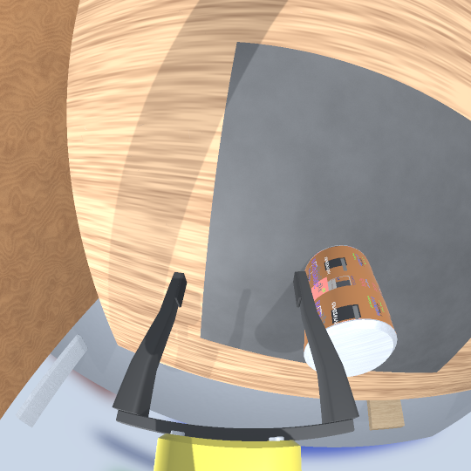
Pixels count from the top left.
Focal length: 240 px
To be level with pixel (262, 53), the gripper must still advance 13.1 centimeters.
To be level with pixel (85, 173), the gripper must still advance 14.9 centimeters.
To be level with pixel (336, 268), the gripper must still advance 4.2 centimeters.
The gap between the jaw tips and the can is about 8.2 centimeters.
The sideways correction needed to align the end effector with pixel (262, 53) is 1.5 centimeters to the right.
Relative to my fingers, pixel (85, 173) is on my left.
